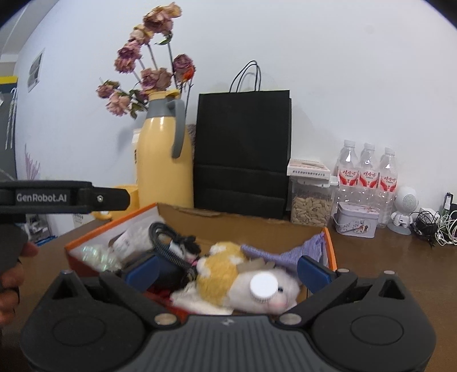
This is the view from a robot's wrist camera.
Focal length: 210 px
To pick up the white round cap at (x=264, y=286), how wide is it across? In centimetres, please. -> Roughly 2.8 cm.
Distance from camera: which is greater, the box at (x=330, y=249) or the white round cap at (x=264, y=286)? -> The box.
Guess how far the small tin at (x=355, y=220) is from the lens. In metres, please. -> That's 0.435 m.
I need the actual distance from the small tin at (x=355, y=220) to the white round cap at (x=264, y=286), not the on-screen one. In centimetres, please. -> Roughly 35.7 cm.
